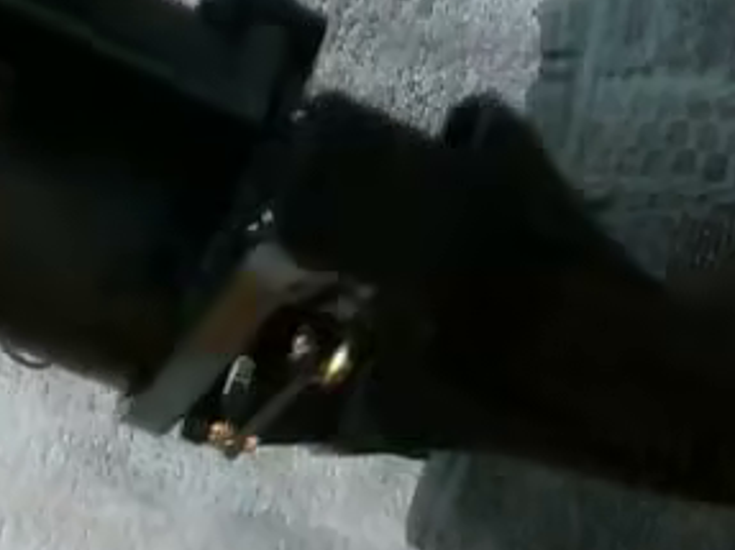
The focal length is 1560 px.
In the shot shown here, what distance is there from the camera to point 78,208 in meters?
0.207

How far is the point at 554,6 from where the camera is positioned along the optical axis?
34.2cm

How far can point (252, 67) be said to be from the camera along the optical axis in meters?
0.216

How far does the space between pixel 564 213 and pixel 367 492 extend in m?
0.134

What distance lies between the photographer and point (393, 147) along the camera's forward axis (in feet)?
0.663

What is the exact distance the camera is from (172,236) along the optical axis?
0.689ft

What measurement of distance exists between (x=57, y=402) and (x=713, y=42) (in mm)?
181

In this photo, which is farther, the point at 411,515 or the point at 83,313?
the point at 411,515

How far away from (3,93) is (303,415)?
0.205 ft

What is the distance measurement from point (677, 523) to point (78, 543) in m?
0.155

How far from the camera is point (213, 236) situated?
0.210 m

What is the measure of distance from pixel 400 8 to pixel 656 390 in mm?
147

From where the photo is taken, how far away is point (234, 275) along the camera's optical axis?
19.9cm

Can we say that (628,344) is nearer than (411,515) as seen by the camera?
Yes

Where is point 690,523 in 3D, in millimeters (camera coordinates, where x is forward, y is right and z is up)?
(302, 64, -49)

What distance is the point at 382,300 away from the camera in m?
0.208

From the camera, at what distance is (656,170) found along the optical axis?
1.049ft

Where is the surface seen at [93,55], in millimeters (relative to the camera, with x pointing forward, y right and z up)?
(207, -35, 28)

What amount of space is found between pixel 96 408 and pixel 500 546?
0.384 ft

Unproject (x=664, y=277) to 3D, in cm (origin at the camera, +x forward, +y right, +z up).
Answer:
(31.5, 6.0, 0.0)

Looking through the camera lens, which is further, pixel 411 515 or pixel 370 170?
pixel 411 515
